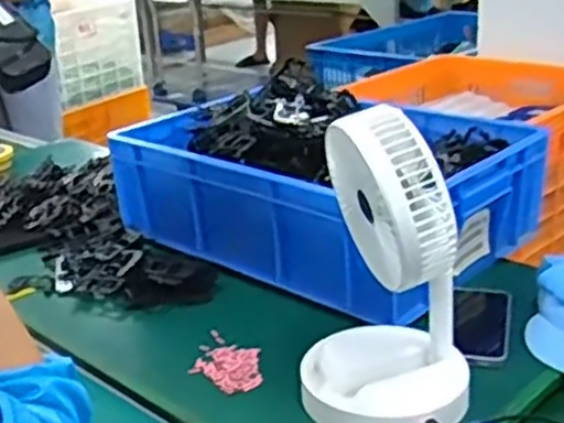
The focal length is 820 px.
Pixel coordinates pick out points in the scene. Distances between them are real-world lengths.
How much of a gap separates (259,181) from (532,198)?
0.353m

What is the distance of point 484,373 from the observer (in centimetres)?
80.8

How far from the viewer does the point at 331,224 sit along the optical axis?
0.910m

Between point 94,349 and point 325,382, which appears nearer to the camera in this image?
point 325,382

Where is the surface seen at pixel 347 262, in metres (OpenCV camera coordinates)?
(0.072, 0.058, 0.911)

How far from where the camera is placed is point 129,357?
2.930 ft

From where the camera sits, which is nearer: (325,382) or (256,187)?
(325,382)

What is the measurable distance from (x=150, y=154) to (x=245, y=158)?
0.151m

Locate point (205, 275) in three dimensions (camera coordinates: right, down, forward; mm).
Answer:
(-96, 81, 1012)

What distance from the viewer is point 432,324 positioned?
80.7 cm

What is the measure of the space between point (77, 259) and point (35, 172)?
0.319 metres

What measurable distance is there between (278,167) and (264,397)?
28.5 cm

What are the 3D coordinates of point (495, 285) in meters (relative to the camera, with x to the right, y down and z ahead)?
(0.247, 0.087, 0.962)

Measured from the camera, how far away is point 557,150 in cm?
153.7

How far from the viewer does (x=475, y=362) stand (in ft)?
2.693

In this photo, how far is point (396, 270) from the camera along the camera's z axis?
0.693 meters

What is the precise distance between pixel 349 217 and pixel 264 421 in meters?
0.209

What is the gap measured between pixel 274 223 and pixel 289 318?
11.4 cm

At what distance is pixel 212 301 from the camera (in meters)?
0.985

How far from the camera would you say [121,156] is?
3.721 feet
